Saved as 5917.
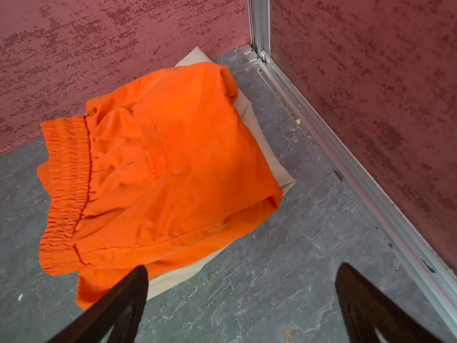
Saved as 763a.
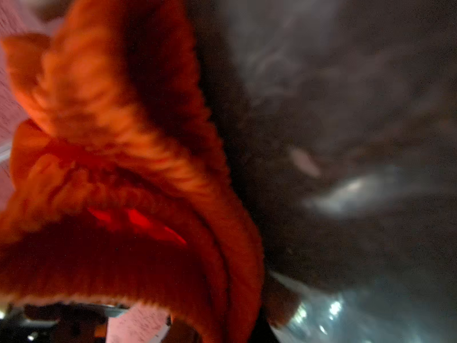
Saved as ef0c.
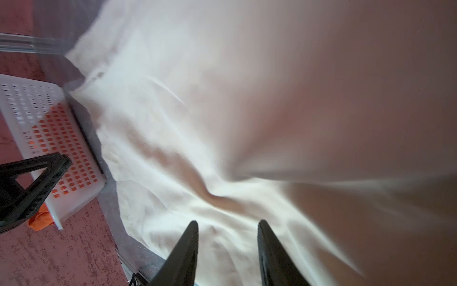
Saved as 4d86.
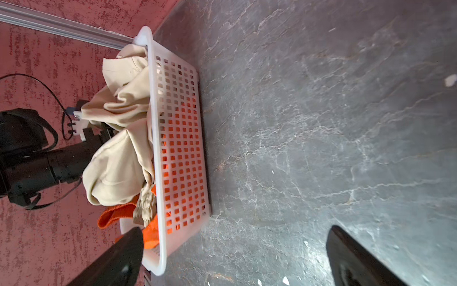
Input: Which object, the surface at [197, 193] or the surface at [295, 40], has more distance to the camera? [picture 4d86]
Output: the surface at [197, 193]
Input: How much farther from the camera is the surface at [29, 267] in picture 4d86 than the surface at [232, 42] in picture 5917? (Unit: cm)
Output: 7.3 centimeters
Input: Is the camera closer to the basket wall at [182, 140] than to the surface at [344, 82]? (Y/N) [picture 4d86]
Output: N
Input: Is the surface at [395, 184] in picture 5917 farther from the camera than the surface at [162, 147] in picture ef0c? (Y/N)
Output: Y
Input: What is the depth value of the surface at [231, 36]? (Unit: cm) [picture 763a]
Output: roughly 3.7 centimeters
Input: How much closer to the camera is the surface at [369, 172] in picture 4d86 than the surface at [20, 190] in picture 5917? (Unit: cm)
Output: 19.9 centimeters
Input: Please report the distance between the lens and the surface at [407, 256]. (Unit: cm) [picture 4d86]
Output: roughly 14.9 centimeters
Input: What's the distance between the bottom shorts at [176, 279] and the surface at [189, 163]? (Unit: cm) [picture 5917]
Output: roughly 13.0 centimeters
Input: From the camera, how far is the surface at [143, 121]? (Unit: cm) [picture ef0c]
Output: roughly 17.7 centimeters
